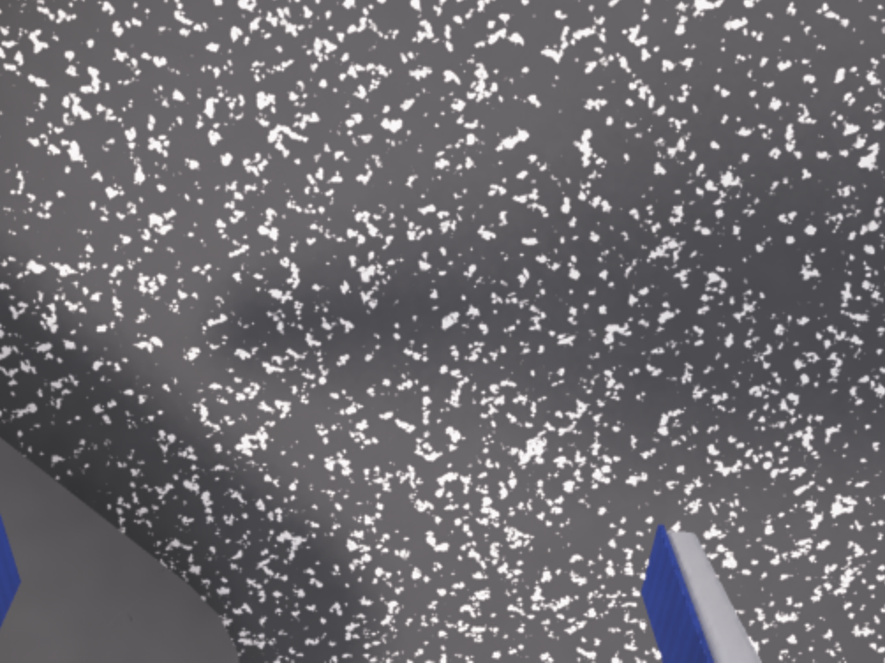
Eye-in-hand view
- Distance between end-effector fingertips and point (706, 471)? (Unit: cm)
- 9.8 centimeters
